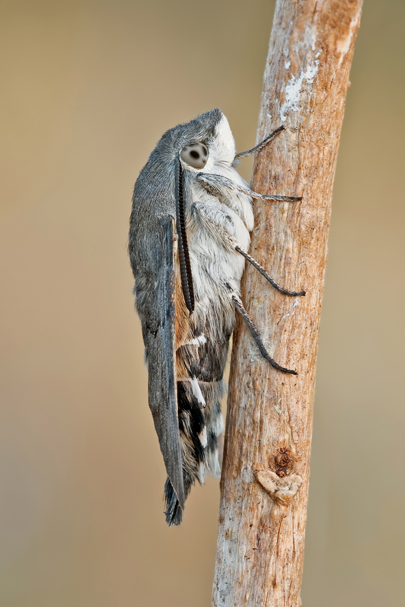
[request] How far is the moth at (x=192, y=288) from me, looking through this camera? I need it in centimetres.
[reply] 4.9 cm
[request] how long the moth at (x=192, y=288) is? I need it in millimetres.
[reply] 31 mm
